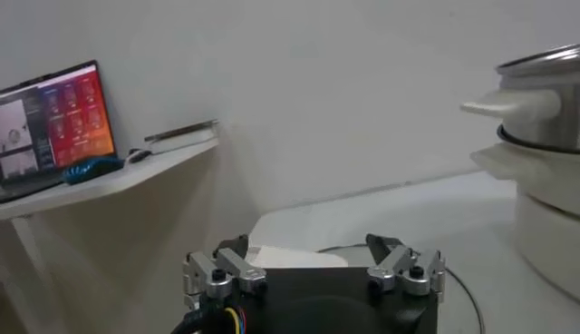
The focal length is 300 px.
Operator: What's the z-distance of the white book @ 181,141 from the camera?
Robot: 65 cm
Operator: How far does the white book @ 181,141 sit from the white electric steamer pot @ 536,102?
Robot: 60 cm
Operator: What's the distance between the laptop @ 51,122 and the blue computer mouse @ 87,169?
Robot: 40 cm
